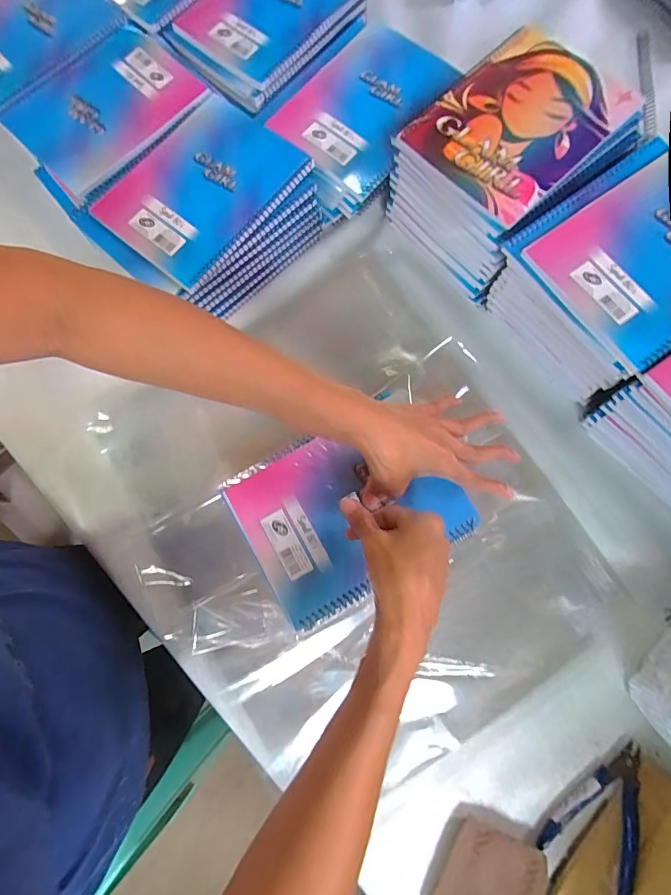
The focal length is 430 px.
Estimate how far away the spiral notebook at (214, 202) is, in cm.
45.5
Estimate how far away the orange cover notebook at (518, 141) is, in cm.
41.7
